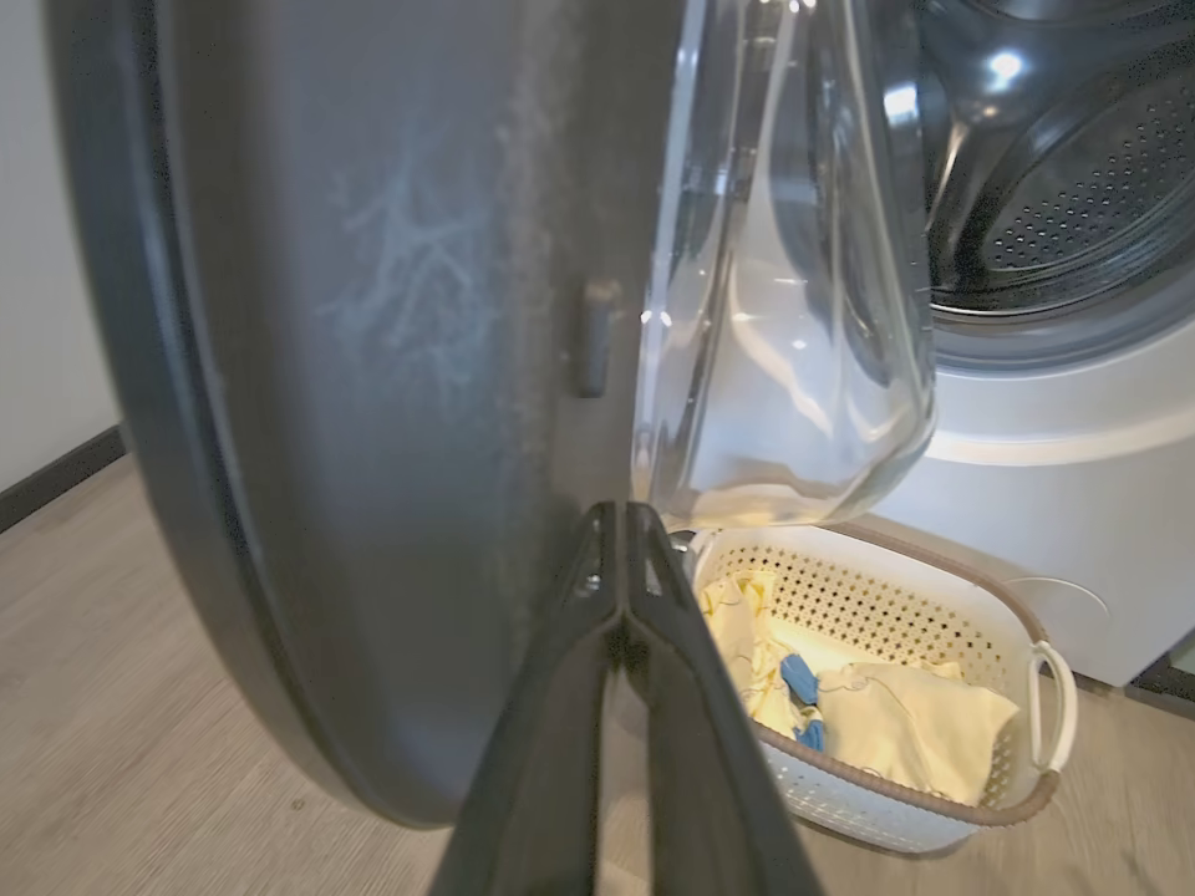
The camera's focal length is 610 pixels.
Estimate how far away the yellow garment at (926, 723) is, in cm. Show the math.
Actual size ~ 14.5 cm
Edge pixels: (820, 682), (992, 749)
Size in pixels = sqrt((992 - 820)**2 + (749 - 682)**2) = 185 px
Distance from the camera = focal length * actual size / size in pixels = 610 * 14.5 / 185 = 47.8 cm
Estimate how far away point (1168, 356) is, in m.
0.412
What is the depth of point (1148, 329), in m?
0.409
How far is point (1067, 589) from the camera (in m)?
0.542
